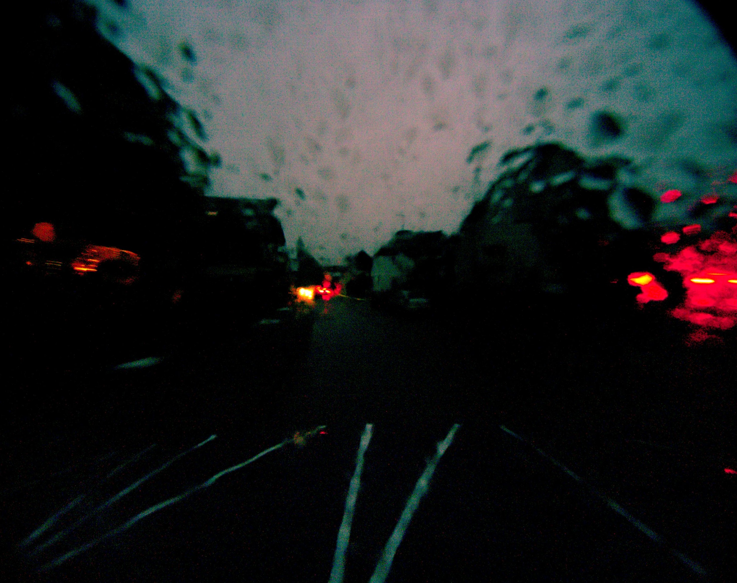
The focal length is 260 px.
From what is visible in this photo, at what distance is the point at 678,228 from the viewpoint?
100 feet

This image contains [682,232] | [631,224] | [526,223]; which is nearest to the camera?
[631,224]

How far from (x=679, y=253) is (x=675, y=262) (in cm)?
127

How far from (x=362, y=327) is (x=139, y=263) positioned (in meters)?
9.21

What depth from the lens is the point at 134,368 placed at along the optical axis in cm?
523

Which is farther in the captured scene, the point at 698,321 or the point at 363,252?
the point at 363,252

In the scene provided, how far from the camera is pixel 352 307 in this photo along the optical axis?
913 inches

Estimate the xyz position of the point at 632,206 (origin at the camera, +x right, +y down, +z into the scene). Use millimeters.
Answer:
(9201, -3062, 9076)

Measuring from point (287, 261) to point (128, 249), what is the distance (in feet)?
128

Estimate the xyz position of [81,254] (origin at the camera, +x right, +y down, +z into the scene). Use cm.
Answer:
(-939, -131, 842)

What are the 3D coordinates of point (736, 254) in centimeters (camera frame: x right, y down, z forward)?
(2471, -268, 1745)

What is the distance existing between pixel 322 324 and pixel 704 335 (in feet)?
41.1

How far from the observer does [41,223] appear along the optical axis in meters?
7.05

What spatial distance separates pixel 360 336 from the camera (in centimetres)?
912

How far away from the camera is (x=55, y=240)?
7346 millimetres

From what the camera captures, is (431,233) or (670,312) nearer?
(670,312)

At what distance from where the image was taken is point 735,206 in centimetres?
2819

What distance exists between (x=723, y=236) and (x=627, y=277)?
18.3 meters

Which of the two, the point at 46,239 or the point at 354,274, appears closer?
the point at 46,239

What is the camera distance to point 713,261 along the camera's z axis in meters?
19.6

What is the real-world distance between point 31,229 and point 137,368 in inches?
218

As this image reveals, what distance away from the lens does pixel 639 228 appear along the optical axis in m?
9.01

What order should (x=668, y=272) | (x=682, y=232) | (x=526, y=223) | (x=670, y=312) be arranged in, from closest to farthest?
(x=670, y=312) → (x=526, y=223) → (x=668, y=272) → (x=682, y=232)
